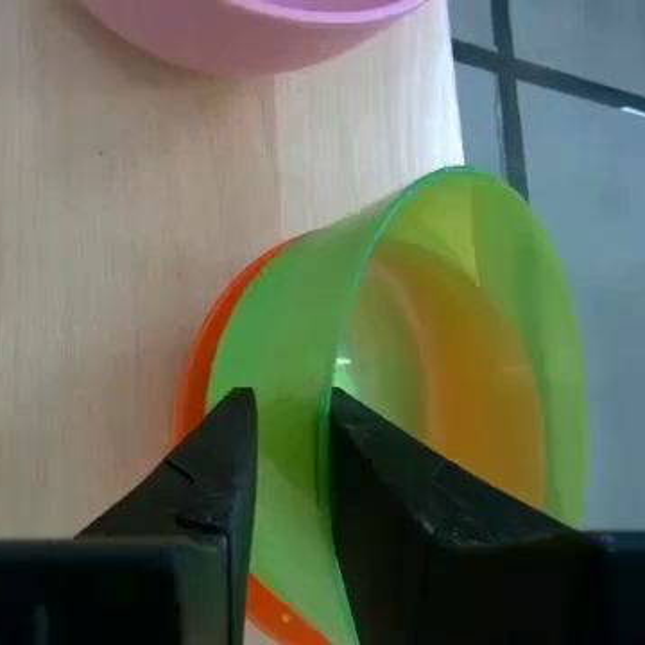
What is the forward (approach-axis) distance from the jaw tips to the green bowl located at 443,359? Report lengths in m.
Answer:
0.055 m
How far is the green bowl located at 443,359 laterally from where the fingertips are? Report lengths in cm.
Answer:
Right: 4.5 cm
